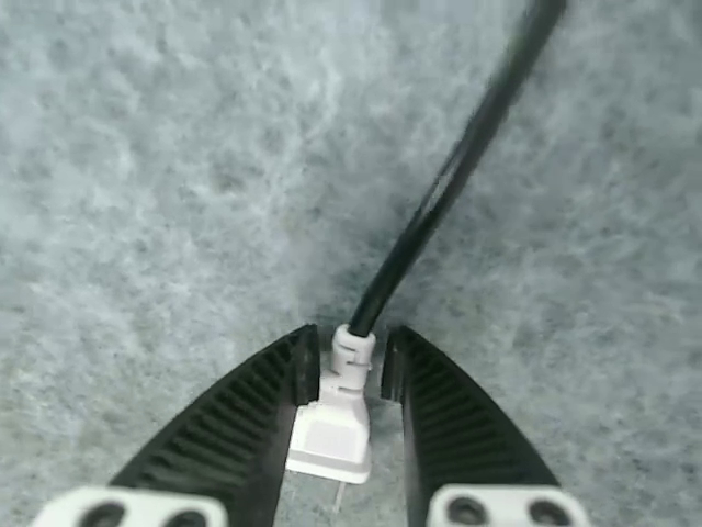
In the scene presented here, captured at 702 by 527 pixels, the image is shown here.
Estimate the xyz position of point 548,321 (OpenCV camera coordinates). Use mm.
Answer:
(51, 16, 126)

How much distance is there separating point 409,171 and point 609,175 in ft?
0.144

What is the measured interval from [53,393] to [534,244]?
13.3 cm

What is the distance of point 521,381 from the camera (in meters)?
0.133

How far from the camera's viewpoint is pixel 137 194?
0.373ft

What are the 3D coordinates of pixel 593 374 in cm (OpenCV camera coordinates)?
(6.5, 3.1, 13.2)

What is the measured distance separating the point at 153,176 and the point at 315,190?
0.120 feet

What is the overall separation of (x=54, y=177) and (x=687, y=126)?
138 mm

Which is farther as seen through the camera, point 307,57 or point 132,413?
point 132,413

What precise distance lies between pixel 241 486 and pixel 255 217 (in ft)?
0.192

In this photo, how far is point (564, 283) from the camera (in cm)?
12.1

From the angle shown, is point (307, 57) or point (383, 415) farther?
point (383, 415)

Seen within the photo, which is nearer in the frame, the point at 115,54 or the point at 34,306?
the point at 115,54

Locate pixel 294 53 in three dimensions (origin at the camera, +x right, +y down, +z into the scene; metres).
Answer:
(-0.010, -0.041, 0.101)

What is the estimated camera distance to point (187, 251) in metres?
0.119

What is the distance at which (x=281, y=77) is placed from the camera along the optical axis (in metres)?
0.103

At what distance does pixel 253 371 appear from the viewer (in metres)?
0.107

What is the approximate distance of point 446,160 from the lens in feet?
0.358

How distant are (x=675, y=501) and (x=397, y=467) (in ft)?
0.285

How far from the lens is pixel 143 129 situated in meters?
0.108

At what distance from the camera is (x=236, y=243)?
11.8cm
